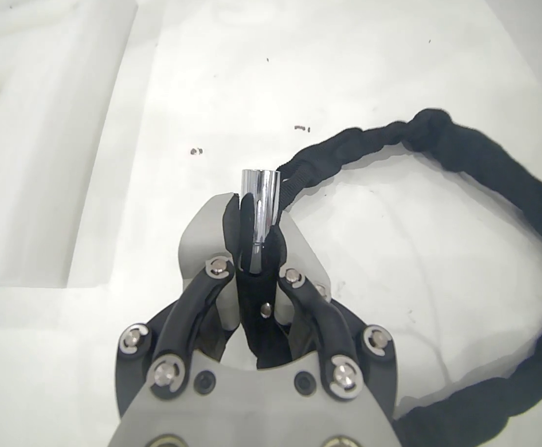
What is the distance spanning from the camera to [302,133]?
172 mm

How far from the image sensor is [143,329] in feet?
0.230

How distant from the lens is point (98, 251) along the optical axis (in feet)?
0.495

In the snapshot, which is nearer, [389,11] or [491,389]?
[491,389]

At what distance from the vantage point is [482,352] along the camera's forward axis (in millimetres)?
126

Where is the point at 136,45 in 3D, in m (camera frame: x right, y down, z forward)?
(-0.132, -0.176, 0.210)

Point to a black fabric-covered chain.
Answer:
(510, 178)

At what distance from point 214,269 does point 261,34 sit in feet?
0.743

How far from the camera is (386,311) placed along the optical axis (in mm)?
135

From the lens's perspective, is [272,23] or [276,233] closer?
[276,233]

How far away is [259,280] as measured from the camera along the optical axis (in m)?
0.105

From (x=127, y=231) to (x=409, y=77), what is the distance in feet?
0.805

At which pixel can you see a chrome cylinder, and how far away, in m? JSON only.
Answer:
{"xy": [261, 200], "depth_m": 0.109}

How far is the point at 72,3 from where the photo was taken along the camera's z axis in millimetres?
190

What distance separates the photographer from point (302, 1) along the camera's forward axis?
217 millimetres

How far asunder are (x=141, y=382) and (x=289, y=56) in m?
0.237

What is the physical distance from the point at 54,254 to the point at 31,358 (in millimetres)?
68

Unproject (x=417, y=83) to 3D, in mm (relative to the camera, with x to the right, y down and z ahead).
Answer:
(117, -111, 182)
